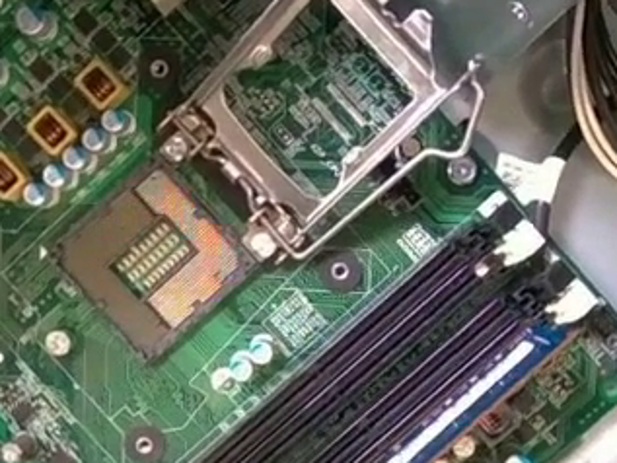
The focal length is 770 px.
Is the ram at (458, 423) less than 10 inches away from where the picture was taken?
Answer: yes
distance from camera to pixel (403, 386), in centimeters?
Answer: 21.0 centimeters
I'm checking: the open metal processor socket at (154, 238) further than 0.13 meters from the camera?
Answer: yes
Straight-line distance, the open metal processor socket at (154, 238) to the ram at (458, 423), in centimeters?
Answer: 9.7 centimeters
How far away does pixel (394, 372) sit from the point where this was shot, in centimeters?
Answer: 21.5 centimeters
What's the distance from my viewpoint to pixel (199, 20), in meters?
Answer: 0.217 meters
